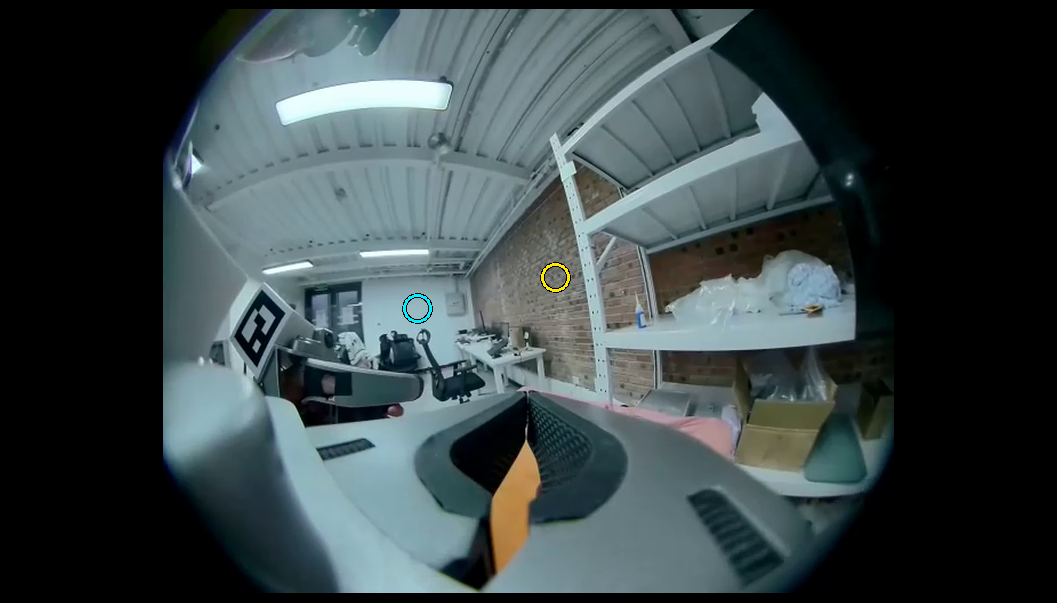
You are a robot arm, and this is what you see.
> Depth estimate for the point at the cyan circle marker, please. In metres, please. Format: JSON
{"value_m": 4.12}
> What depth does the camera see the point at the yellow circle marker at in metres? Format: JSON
{"value_m": 1.79}
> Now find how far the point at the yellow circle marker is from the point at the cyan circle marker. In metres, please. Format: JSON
{"value_m": 4.02}
